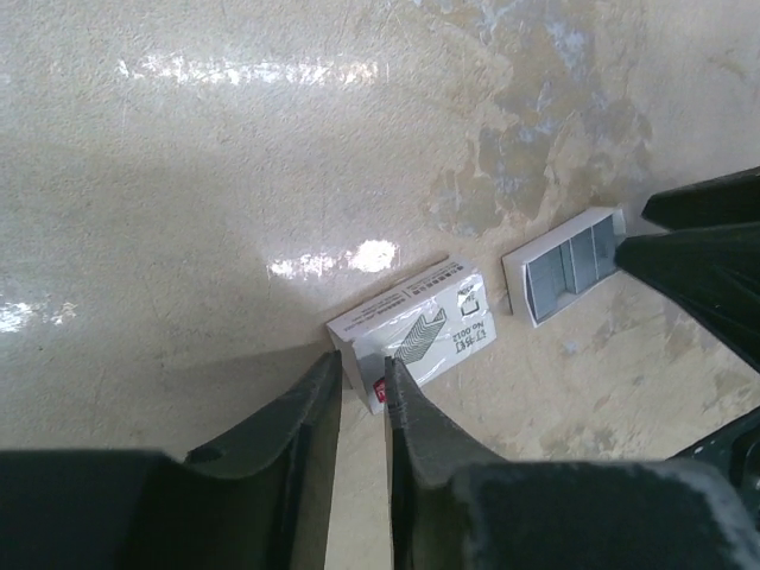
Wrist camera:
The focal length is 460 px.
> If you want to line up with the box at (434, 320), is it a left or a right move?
Right, that's it.
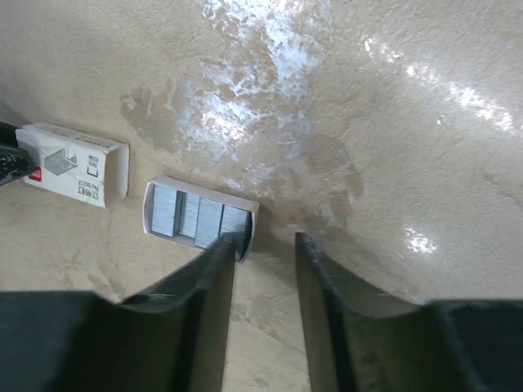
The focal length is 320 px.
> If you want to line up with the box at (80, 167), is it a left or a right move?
Left, that's it.
